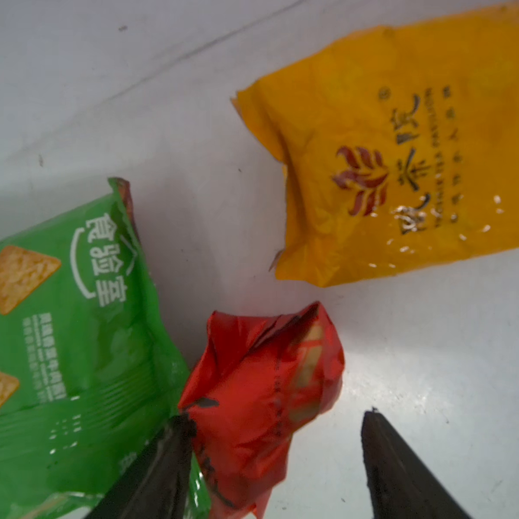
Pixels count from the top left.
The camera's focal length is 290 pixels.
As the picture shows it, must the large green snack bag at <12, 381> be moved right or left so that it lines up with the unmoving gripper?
Right.

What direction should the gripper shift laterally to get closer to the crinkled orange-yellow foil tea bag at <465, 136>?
Right.

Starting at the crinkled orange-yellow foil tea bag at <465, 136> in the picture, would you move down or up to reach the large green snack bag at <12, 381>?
Down.

